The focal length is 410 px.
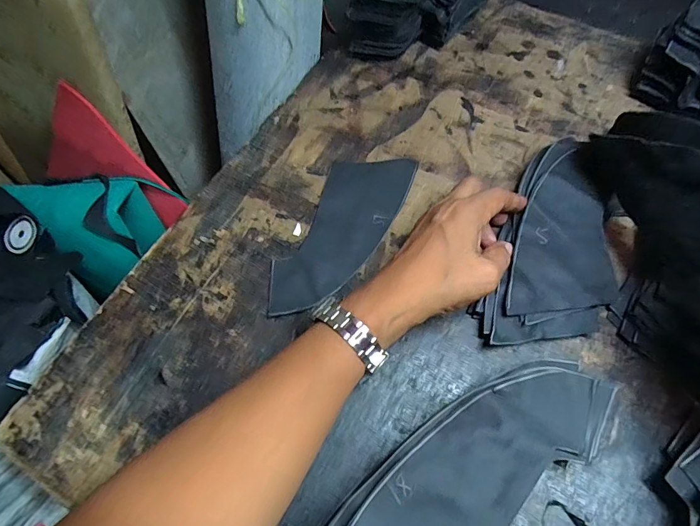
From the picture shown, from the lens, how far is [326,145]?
1.261 ft

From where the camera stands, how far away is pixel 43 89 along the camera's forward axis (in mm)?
466

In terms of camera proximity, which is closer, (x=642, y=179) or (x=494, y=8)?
(x=642, y=179)

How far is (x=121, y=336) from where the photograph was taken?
1.012 feet

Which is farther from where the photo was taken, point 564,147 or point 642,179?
point 564,147

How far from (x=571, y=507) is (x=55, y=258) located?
0.52 m

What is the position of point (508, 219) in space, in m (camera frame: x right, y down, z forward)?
(0.129, -0.035, 0.336)

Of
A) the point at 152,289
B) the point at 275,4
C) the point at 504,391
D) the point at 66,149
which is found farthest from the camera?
the point at 66,149

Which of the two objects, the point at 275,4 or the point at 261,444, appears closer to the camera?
the point at 261,444

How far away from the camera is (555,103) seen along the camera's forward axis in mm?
403

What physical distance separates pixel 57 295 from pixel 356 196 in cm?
32.4

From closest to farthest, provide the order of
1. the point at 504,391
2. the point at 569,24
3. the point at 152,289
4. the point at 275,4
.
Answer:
the point at 504,391 < the point at 152,289 < the point at 275,4 < the point at 569,24

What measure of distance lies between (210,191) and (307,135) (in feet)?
0.34

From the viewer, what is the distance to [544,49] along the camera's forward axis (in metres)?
0.44

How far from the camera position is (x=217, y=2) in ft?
1.28

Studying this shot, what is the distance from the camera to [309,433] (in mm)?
237

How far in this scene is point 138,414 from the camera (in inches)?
11.19

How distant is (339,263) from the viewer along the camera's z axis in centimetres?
32.7

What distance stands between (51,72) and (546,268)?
0.51 m

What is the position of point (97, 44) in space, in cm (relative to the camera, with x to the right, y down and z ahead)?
(-22.0, -19.1, 36.2)

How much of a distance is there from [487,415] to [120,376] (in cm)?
25.1

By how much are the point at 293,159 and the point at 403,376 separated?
0.21 metres

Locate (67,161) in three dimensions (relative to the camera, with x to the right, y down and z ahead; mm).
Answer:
(-361, -130, 531)
